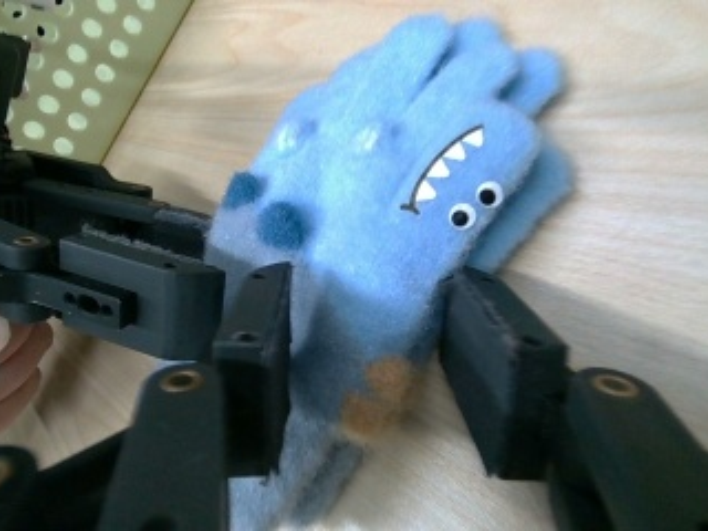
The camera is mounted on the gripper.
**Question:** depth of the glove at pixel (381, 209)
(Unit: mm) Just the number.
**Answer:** 115

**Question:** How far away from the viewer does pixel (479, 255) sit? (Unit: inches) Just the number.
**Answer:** 4.4

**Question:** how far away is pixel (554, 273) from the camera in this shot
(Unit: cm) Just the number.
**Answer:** 10.7

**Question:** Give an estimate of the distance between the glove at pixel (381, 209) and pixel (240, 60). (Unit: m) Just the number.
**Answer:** 0.142

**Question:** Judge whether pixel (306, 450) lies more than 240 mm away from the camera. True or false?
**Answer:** False.

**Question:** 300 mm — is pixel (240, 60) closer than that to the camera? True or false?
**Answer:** True.

